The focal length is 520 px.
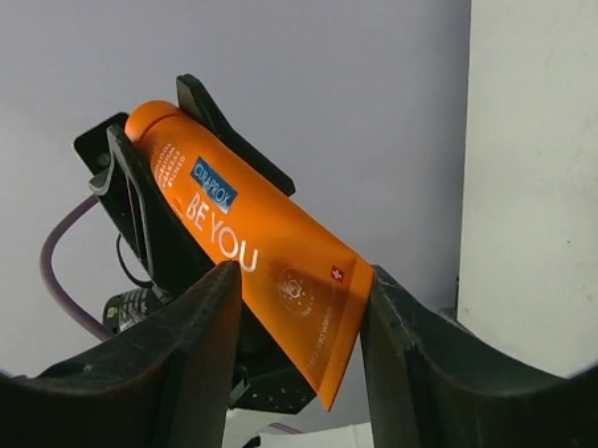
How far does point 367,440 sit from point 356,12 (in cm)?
59.1

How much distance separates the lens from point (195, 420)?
0.283ft

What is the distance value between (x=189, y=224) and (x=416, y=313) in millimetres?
101

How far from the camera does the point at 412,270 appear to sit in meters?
0.876

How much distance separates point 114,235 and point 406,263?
467 millimetres

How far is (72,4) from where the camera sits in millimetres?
712

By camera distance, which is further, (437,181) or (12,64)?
(437,181)

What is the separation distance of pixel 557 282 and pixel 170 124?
20.26 inches

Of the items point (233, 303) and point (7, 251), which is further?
point (7, 251)

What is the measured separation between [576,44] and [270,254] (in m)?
0.523

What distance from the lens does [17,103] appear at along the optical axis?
28.72 inches

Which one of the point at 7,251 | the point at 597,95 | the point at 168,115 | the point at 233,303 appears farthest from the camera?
the point at 7,251

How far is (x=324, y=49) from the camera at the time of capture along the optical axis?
2.551 feet

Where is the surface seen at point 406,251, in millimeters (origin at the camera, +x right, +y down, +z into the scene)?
(180, 46, 867)

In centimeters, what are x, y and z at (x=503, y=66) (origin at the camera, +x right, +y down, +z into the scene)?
(26.7, -20.5, 66.5)

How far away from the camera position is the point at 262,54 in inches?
30.14

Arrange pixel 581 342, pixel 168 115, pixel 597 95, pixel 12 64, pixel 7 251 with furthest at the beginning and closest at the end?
1. pixel 7 251
2. pixel 12 64
3. pixel 581 342
4. pixel 597 95
5. pixel 168 115

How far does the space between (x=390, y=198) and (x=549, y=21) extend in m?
0.359

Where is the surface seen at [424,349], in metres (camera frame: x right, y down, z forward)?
(0.020, 0.020, 0.082)

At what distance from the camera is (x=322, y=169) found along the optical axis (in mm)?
816

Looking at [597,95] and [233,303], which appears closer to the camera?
[233,303]

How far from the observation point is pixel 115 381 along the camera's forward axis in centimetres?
6.5

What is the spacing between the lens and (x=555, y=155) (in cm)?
57.1
